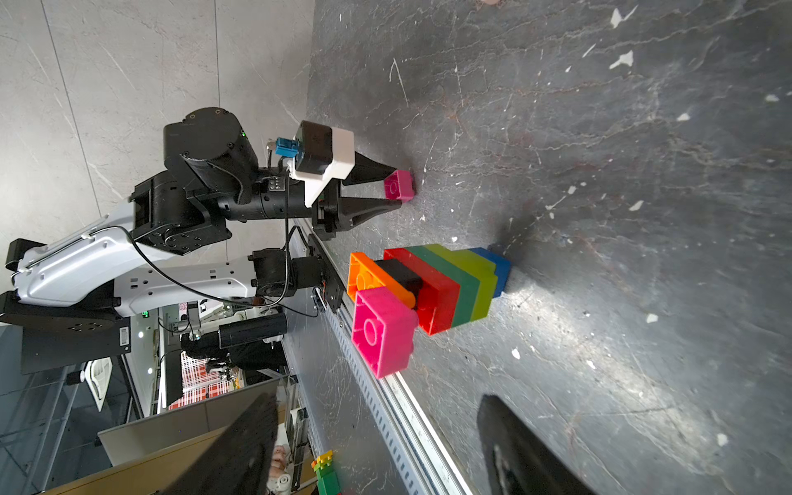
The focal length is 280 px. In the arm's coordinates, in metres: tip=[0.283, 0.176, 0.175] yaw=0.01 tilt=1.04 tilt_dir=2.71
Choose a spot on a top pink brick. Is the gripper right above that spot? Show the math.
Top pink brick: pixel (380, 330)
Where the gripper would land: (597, 317)
Offset right in the picture ≈ -0.049 m
Offset up in the picture ≈ 0.003 m
Picture right, in the arm's axes = (cos(yaw), sin(yaw)) = (cos(0.01), sin(0.01)) = (1.000, 0.010)
Picture up, in the arm's axes = (-sin(yaw), cos(yaw)) = (-0.010, 1.000)
Move = offset right * picture right + offset up * picture up = -0.049 * (1.000, 0.010) + 0.003 * (-0.010, 1.000) = (-0.049, 0.003) m
Target = tip + move = (0.283, 0.176) + (-0.049, 0.003) = (0.234, 0.179) m
Distance to move = sqrt((-0.049)^2 + 0.003^2) = 0.049 m
Lined up (within 0.02 m)? 0.049 >= 0.02, so no
